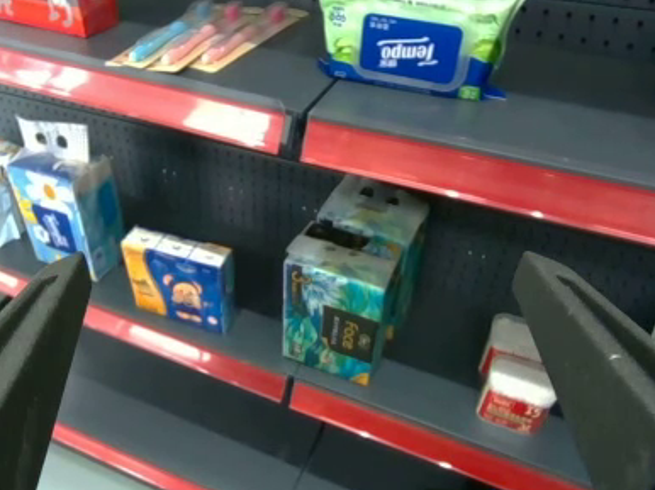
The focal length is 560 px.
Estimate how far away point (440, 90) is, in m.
0.55
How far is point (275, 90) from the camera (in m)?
0.56
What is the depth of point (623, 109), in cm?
53.6
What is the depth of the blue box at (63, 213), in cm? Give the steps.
True size ≈ 15.7 cm
Endpoints: (24, 221), (118, 203)
Size in pixels = √((118 - 24)² + (221 - 203)²) = 96 px
Distance from the camera = focal length × true size / size in pixels = 560 × 15.7 / 96 = 91.6 cm
